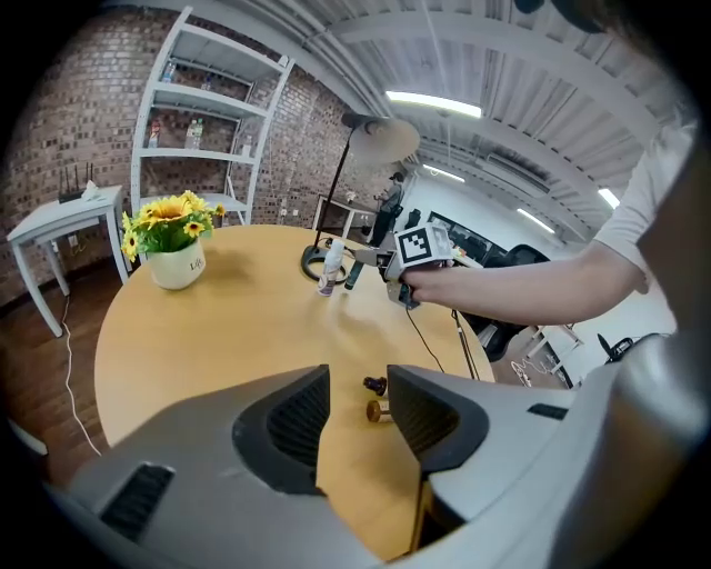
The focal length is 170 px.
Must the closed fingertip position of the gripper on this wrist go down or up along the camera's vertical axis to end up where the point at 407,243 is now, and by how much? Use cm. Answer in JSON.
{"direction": "up", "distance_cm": 11.6}

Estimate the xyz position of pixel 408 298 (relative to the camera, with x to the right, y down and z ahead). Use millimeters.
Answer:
(96, 36, 320)

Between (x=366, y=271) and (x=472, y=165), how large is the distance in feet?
15.19

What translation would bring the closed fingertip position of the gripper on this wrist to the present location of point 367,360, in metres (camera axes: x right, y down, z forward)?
(0.007, 0.097, 0.184)

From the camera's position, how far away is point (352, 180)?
11.136 feet

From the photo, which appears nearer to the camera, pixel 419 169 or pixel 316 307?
pixel 316 307

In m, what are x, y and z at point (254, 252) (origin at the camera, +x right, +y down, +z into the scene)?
(-0.317, -0.082, 0.459)

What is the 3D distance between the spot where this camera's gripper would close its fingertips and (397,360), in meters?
0.24

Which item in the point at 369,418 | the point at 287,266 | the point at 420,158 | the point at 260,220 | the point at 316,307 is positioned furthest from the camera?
the point at 420,158

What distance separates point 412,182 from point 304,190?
154.13 inches

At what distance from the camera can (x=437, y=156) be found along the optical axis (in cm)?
369.4

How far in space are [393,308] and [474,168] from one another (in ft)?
15.74

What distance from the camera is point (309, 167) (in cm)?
231.4

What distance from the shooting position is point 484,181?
3757 millimetres

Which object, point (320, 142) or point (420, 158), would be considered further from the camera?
point (420, 158)

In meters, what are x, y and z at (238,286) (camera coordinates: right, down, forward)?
(-0.268, 0.014, 0.325)

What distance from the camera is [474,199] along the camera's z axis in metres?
4.04

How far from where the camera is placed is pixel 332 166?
8.826 feet

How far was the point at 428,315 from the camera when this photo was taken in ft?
1.68

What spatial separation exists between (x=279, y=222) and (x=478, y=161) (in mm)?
4036

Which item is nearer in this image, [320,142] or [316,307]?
[316,307]

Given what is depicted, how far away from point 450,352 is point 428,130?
4603 mm

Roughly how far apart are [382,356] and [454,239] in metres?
5.32

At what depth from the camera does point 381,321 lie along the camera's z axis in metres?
0.41

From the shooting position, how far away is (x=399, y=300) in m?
0.33

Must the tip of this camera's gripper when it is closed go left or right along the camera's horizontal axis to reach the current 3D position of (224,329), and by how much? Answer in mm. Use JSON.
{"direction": "left", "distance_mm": 235}

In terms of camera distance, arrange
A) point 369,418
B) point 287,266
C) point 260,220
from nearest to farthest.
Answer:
point 369,418
point 287,266
point 260,220
